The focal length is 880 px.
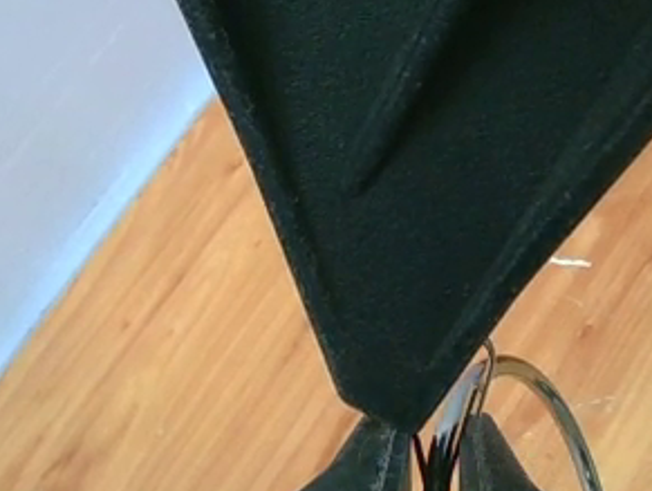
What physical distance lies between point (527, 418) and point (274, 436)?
169 mm

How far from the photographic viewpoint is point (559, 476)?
421mm

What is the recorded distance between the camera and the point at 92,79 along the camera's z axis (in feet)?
2.498

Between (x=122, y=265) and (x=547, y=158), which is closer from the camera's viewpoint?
(x=547, y=158)

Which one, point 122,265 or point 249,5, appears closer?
point 249,5

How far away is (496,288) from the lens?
102 mm

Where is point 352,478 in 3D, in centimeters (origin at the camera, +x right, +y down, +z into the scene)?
(0.3, 2.9, 10.6)

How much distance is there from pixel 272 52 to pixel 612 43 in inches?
1.40

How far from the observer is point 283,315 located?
59.9 cm

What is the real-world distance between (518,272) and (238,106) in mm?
36

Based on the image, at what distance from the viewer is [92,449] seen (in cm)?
63.1

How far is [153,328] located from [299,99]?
0.588 meters

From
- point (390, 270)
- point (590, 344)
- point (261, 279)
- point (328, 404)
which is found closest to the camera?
point (390, 270)

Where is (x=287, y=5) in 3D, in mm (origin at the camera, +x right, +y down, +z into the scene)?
(-4, -25, 94)

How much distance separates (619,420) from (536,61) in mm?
369

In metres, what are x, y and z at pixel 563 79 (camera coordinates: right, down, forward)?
(0.024, -0.017, 0.088)

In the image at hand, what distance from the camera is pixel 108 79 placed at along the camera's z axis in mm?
769

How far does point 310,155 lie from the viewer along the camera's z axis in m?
0.101

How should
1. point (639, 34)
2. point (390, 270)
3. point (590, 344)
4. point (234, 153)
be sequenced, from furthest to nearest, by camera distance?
point (234, 153) > point (590, 344) > point (390, 270) > point (639, 34)

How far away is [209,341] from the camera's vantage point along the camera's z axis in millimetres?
625

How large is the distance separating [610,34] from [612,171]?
0.046 feet

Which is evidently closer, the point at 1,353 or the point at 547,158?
the point at 547,158

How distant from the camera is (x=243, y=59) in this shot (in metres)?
0.097
